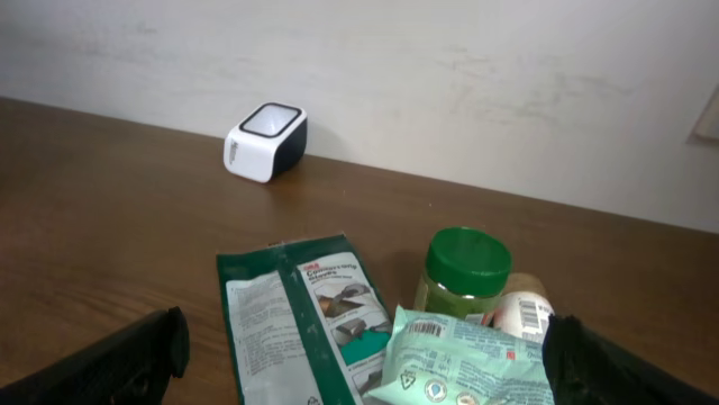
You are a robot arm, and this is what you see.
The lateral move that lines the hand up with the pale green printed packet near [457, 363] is 0.065 meters to the right.
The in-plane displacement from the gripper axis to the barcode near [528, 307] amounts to 0.139 meters to the right and 0.130 meters down.
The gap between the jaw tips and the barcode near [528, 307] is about 0.250 meters.
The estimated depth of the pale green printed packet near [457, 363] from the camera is 0.233 meters.
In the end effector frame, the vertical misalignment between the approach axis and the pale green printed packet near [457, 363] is 0.120 meters down.
